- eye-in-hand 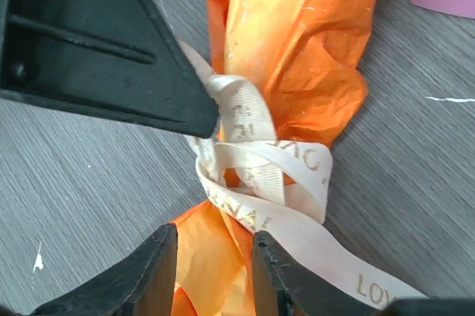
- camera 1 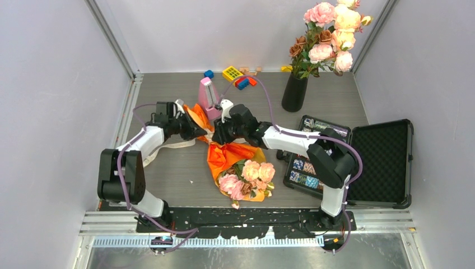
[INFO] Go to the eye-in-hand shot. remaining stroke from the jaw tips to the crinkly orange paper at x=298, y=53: 8 cm
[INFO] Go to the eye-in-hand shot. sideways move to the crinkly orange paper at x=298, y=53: Right 4 cm
